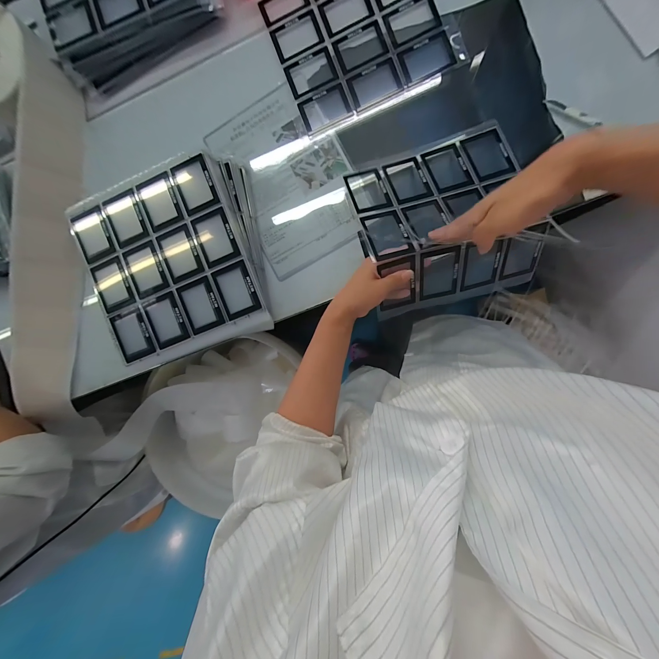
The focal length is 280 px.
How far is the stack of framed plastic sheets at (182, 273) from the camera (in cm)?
50.6
